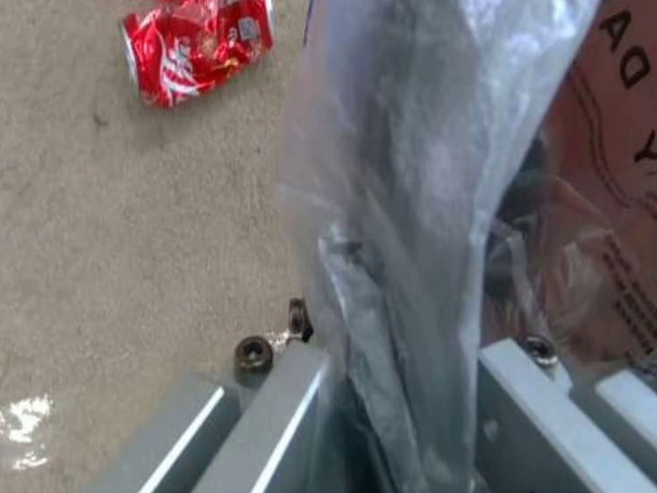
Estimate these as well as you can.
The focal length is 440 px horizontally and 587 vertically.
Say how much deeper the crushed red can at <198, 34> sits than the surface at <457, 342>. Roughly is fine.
It's 281mm deeper.
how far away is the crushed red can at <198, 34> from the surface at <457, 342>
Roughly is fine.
~349mm
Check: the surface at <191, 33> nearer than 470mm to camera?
Yep
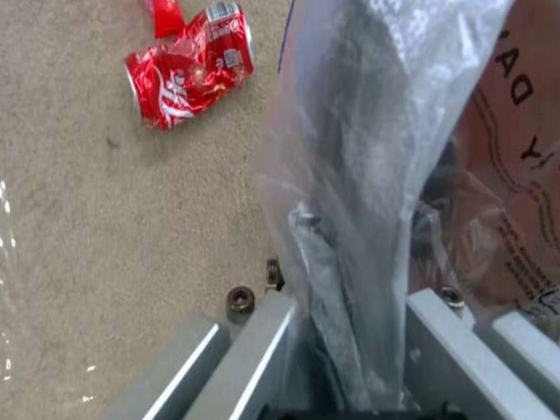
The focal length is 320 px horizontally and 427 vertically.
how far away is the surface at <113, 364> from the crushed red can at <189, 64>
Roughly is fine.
~244mm
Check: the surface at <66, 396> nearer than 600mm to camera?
Yep
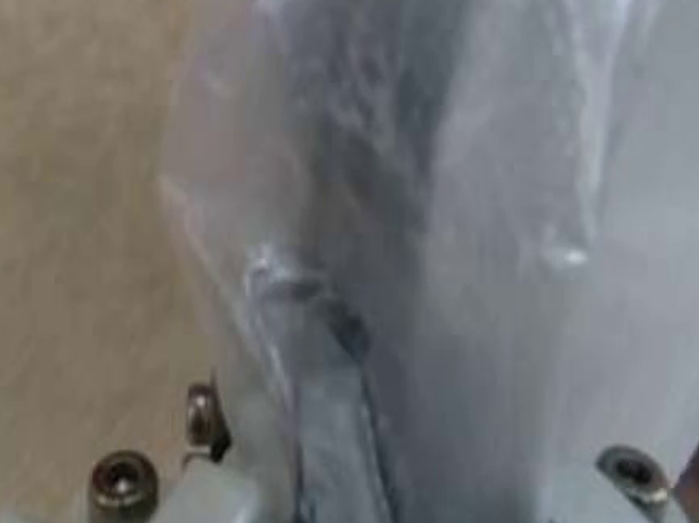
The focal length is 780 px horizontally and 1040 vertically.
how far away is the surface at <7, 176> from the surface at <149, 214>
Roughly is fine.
~76mm
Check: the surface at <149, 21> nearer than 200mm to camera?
Nope
